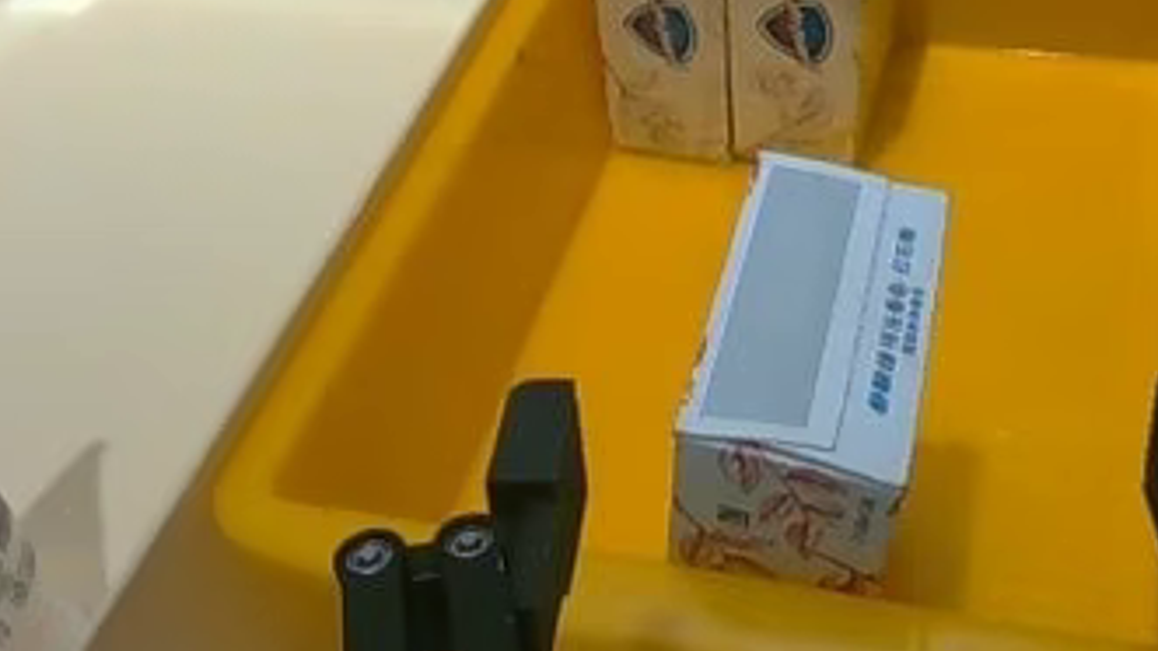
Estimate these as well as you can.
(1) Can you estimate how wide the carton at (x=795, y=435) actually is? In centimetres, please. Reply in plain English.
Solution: My estimate is 3.4 centimetres.
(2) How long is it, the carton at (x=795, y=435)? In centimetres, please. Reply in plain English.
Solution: Estimated 6.8 centimetres.
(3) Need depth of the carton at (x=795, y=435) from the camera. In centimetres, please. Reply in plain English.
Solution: 20.1 centimetres.
